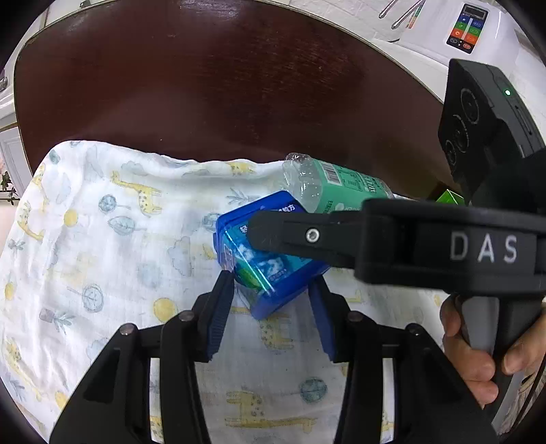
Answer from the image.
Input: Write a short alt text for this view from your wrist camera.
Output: A black gripper reaches for a blue package on a patterned white cloth.
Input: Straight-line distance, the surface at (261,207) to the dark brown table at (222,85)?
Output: The surface at (261,207) and the dark brown table at (222,85) sit about 10.0cm from each other.
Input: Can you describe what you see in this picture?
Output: A black gripper is closing around a blue package on a white cloth printed with small animals, with a clear and green container behind it, a dark brown surface beyond, and a hand at the right.
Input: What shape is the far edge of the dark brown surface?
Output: It is curved, like a wide arc.
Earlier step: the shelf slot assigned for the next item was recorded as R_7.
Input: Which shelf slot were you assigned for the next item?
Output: The assigned shelf slot was R_7.
